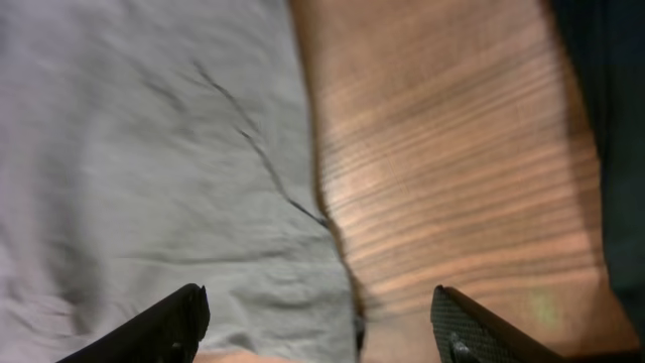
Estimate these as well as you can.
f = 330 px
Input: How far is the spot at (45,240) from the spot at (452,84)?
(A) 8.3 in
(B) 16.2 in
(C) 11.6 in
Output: (C) 11.6 in
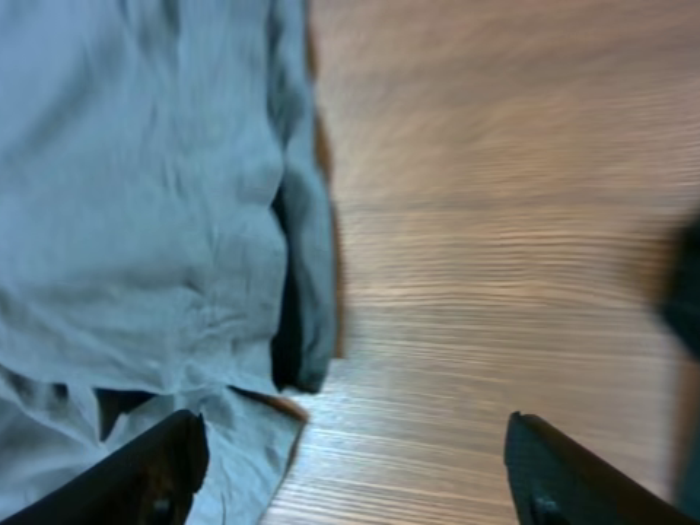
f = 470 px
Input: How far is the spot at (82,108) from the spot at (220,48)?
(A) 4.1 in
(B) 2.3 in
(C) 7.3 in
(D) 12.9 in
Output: (A) 4.1 in
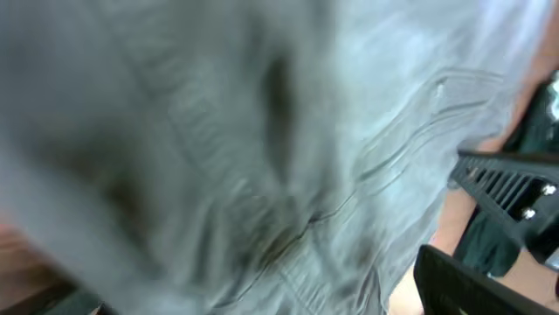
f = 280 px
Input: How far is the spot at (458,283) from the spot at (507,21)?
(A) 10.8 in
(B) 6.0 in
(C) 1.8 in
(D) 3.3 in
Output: (A) 10.8 in
